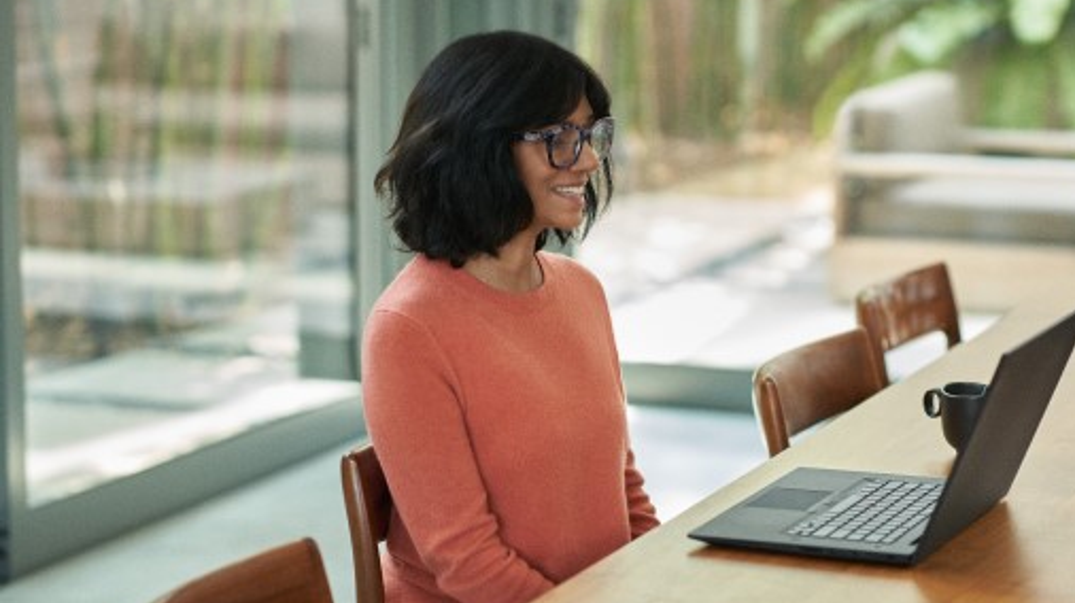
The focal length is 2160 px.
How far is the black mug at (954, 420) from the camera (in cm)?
255.3
